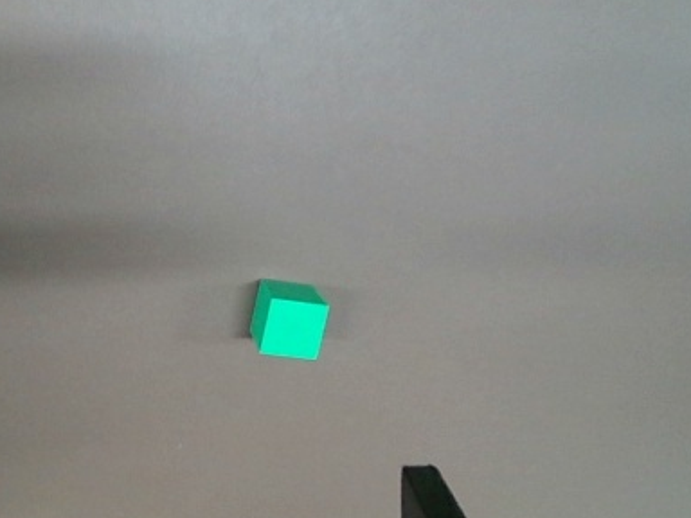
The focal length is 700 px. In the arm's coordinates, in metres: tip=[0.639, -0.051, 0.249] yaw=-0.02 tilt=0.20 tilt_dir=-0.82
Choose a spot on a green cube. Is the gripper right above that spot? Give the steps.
Green cube: at (288, 321)
Where the gripper would land: (159, 218)
Error right in the image ≈ 0.070 m
Error up in the image ≈ -0.057 m
Image right, in the arm's axes = (cos(yaw), sin(yaw)) = (cos(-0.02), sin(-0.02)) = (1.000, -0.020)
Image up, in the arm's axes = (-sin(yaw), cos(yaw)) = (0.020, 1.000)
Move = error right × image right + error up × image up = 0.070 × (1.000, -0.020) + (-0.057) × (0.020, 1.000) = (0.069, -0.058) m
Goal = tip + move = (0.639, -0.051) + (0.069, -0.058) = (0.708, -0.109) m
Length of the move = √(0.069² + (-0.058)²) = 0.090 m
Lined up (within 0.02 m)? 0.090 ≥ 0.02, so no
